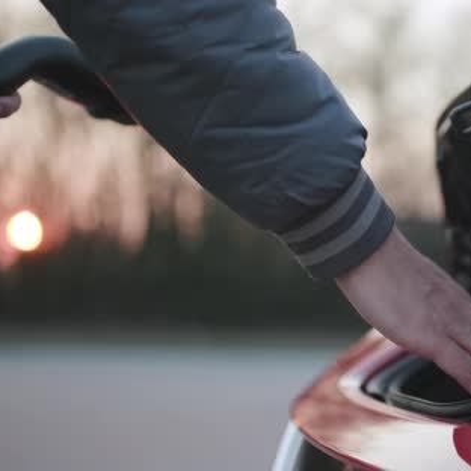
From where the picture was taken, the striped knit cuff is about 1.26 metres away.
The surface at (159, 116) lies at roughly 1.22 metres from the camera.
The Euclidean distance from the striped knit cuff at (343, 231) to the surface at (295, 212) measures 0.05 metres.
